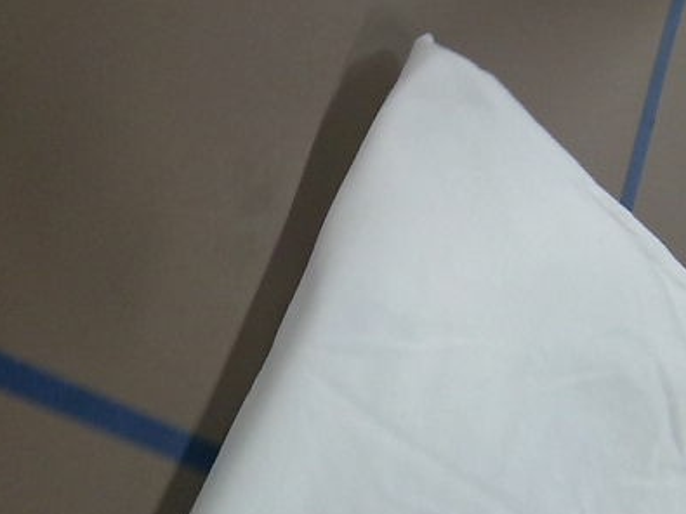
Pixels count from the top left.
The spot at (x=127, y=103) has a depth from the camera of 25 cm.
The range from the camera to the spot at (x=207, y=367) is 25 cm.
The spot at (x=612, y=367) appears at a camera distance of 36 cm.
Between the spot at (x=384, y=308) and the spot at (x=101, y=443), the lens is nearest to the spot at (x=101, y=443).
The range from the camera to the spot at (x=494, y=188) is 33 cm.
